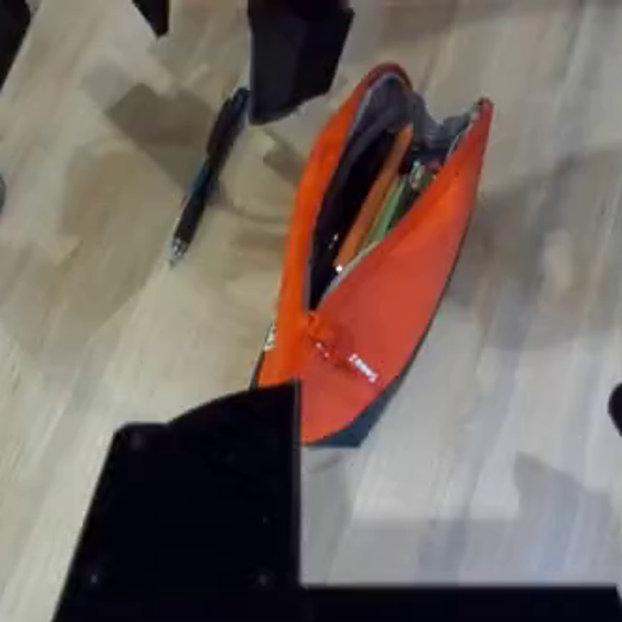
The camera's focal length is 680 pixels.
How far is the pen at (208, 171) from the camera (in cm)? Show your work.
True size ≈ 14.4 cm
Endpoints: (172, 264), (243, 86)
Size in the image = √((243 - 172)² + (264 - 86)²) = 192 px
Depth = focal length × true size / size in the image = 680 × 14.4 / 192 = 51.0 cm
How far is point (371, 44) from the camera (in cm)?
51.1
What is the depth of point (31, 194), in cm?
50.5
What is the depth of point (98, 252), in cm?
48.2
